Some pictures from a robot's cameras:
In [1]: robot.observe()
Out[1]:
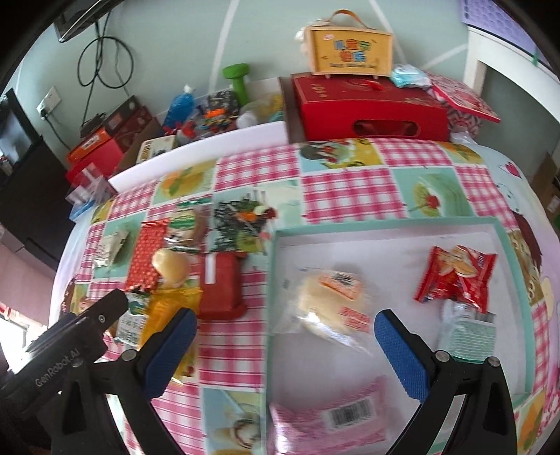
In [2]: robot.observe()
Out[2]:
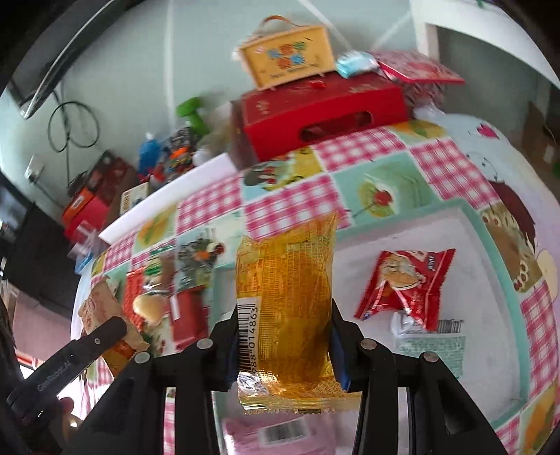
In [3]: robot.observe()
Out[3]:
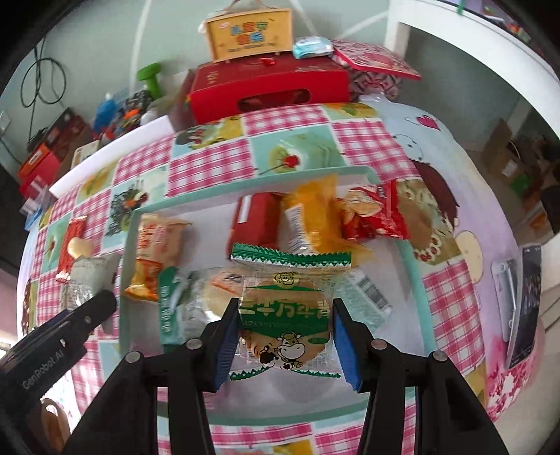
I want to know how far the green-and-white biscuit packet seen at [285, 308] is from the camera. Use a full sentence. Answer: As far as I can tell, the green-and-white biscuit packet seen at [285, 308] is 0.103 metres from the camera.
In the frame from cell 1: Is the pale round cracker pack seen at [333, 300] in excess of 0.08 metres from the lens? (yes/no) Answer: yes
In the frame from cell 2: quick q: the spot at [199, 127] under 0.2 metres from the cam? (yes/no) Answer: no
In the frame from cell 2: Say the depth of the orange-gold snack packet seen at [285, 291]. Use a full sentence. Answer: The orange-gold snack packet seen at [285, 291] sits 0.093 metres from the camera.
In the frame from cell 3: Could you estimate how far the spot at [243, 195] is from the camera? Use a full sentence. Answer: The spot at [243, 195] has a depth from the camera of 0.230 metres.
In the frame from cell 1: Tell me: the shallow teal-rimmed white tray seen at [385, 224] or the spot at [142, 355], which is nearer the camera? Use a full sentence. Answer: Between the shallow teal-rimmed white tray seen at [385, 224] and the spot at [142, 355], the lens is nearest to the spot at [142, 355].
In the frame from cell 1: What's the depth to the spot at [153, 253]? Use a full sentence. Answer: The camera is separated from the spot at [153, 253] by 0.251 metres.
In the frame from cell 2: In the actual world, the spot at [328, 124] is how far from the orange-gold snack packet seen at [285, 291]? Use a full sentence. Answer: In the real scene, the spot at [328, 124] and the orange-gold snack packet seen at [285, 291] are separated by 0.372 metres, point to point.
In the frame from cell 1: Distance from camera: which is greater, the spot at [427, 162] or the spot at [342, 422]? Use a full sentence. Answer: Of the spot at [427, 162] and the spot at [342, 422], the more distant from the viewpoint is the spot at [427, 162].
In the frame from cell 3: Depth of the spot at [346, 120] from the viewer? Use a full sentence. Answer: Seen from the camera, the spot at [346, 120] lies at a depth of 0.282 metres.
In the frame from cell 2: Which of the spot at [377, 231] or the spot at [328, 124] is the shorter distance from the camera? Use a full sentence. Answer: Of the spot at [328, 124] and the spot at [377, 231], the one nearer the lens is the spot at [377, 231].
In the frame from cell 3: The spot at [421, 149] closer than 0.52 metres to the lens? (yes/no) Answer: yes
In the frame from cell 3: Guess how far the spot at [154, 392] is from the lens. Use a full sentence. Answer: Measured from the camera, the spot at [154, 392] is 0.058 metres away.
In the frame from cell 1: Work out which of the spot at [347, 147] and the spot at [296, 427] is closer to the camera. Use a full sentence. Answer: The spot at [347, 147] and the spot at [296, 427] differ in depth, and the closer of them is the spot at [296, 427].
